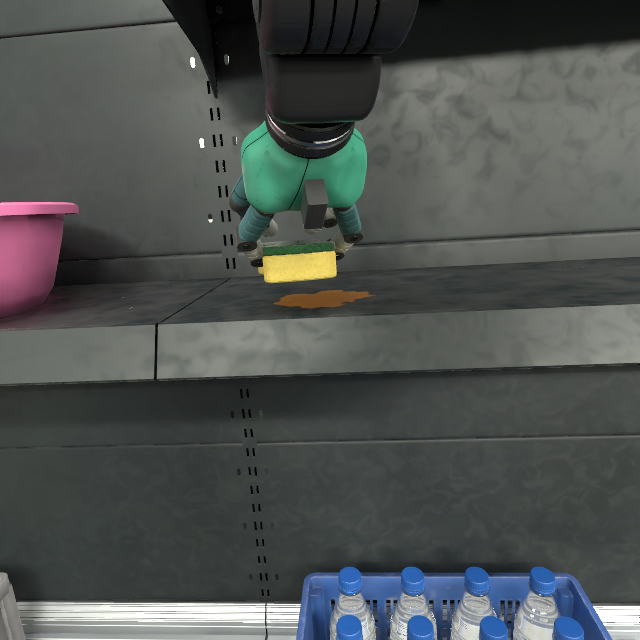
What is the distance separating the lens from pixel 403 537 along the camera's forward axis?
77.9 centimetres

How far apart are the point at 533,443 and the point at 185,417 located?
1.756 feet

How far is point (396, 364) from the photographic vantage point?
0.405m

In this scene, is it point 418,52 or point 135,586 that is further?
point 135,586

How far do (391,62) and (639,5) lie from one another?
300 mm

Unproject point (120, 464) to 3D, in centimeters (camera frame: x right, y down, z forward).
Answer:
(-32.5, 23.6, 78.3)

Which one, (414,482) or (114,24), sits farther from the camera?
(414,482)

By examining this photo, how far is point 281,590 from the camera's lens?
2.696 ft

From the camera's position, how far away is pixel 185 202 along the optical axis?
0.674 m

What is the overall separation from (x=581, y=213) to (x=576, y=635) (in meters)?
0.513

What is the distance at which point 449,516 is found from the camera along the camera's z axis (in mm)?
764

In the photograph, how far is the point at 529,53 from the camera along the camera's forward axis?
599 mm

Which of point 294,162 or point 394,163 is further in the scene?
point 394,163

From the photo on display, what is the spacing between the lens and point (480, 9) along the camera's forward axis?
59.2cm

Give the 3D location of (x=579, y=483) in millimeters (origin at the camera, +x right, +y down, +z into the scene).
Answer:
(397, 250, 735)

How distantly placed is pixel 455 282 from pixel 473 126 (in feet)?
0.748

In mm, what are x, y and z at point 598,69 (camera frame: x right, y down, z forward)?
(347, -312, 598)

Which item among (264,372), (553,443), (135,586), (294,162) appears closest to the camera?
(294,162)

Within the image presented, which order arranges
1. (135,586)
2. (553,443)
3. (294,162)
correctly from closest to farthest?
(294,162) → (553,443) → (135,586)

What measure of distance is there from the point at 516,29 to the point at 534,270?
0.299 metres

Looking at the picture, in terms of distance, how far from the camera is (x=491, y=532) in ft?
2.511

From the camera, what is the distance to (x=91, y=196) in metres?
0.680

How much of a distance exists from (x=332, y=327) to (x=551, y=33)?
1.595 ft
